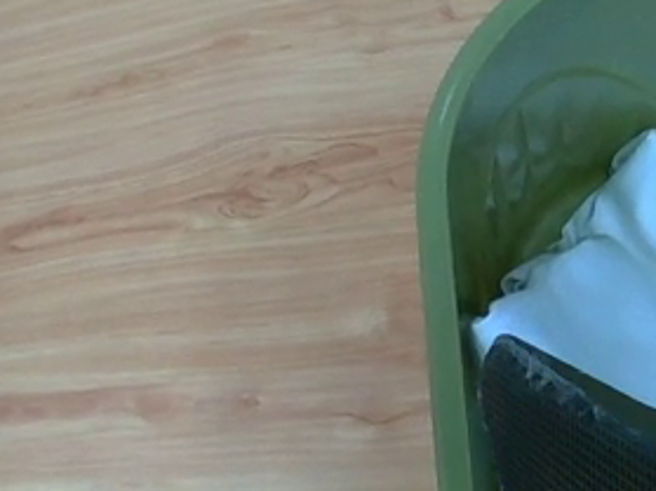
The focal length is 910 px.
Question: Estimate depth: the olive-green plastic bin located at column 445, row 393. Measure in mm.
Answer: 228 millimetres

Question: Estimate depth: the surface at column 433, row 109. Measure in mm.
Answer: 252 millimetres

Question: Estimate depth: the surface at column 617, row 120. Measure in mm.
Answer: 339 millimetres

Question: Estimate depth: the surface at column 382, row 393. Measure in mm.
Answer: 411 millimetres

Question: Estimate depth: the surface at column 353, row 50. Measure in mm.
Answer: 462 millimetres

